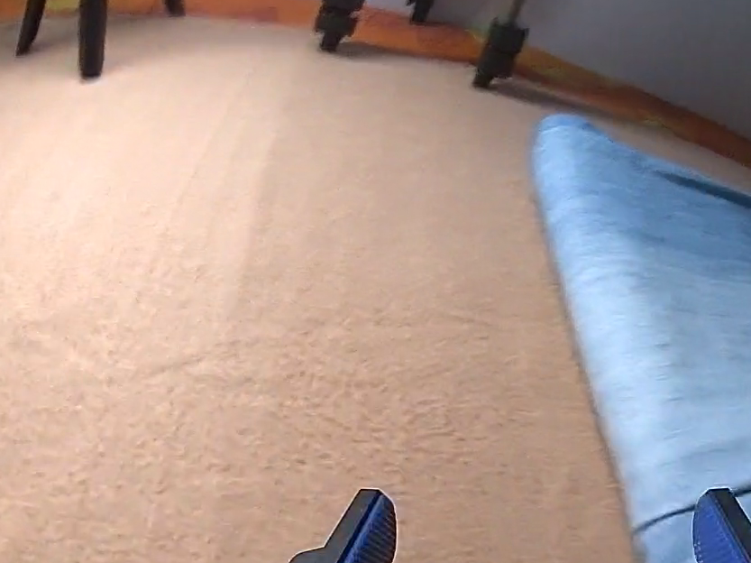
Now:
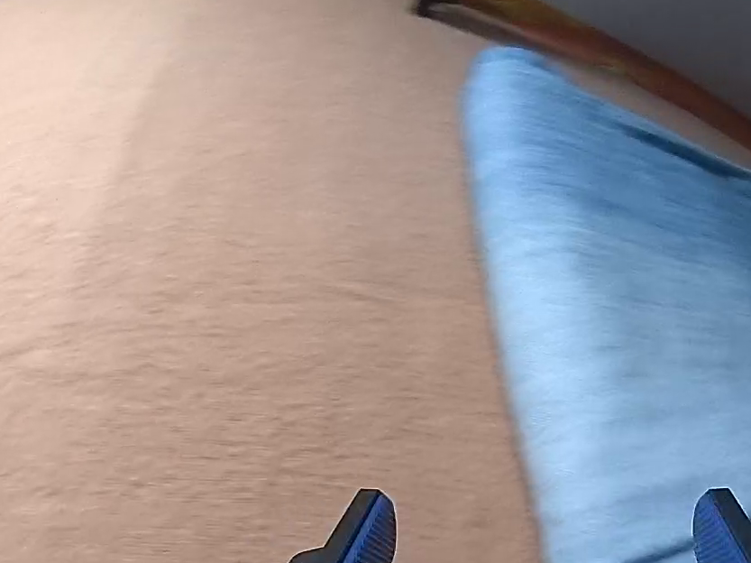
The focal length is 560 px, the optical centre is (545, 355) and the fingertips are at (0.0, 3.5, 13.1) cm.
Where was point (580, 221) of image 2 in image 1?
[633, 252]
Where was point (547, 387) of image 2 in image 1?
[620, 377]
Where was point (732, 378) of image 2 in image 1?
out of view
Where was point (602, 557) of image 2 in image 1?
[673, 501]
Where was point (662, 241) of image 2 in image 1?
[702, 264]
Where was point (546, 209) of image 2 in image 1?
[606, 244]
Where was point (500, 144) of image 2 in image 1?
[565, 196]
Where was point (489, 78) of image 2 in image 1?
[549, 142]
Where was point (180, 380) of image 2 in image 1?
[329, 383]
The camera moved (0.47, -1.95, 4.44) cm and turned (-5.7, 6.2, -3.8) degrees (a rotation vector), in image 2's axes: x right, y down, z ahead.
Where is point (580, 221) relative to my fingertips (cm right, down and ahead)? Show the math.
In image 1: (633, 252)
Lens distortion: small
With the camera's turn undone = (633, 252) rotated by (5.7, -6.2, 3.8) degrees = (582, 199)
Disparity in y = 199 − 221 = -22 px
Pixels from centre = 199 − 355 = -156 px
Depth = (focal length × move down − pixels from centre × move ahead) ÷ disparity = (560 × (-1.95) − (-156) × 4.44) ÷ (-22) = (-1092 − (-692.64)) ÷ (-22) = -399.36 ÷ (-22) = 18.2 cm
Right of the camera = (x − centre x) × depth ÷ focal length = (580 − 545) × 18.2 ÷ 560 = 1.1 cm
Down from the camera = (y − centre y) × depth ÷ focal length = (221 − 355) × 18.2 ÷ 560 = -4.4 cm
Offset = (right, down, depth) − fingertips = (1.1, -4.4, 18.2) − (0.0, 3.5, 13.1) = (1.1, -7.9, 5.1) cm
If I closed now, would that point be between the fingertips? no
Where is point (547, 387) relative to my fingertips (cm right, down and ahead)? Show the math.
In image 1: (620, 377)
Lens distortion: small
With the camera's turn undone = (620, 377) rotated by (5.7, -6.2, 3.8) degrees = (559, 324)
Disparity in y = 324 − 387 = -63 px
Pixels from centre = 324 − 355 = -31 px
Depth = (focal length × move down − pixels from centre × move ahead) ÷ disparity = (560 × (-1.95) − (-31) × 4.44) ÷ (-63) = (-1092 − (-137.64)) ÷ (-63) = -954.36 ÷ (-63) = 15.1 cm
Right of the camera = (x − centre x) × depth ÷ focal length = (547 − 545) × 15.1 ÷ 560 = 0.1 cm
Down from the camera = (y − centre y) × depth ÷ focal length = (387 − 355) × 15.1 ÷ 560 = 0.9 cm
Offset = (right, down, depth) − fingertips = (0.1, 0.9, 15.1) − (0.0, 3.5, 13.1) = (0.1, -2.6, 2.0) cm
If I closed now, would that point be between the fingertips? no
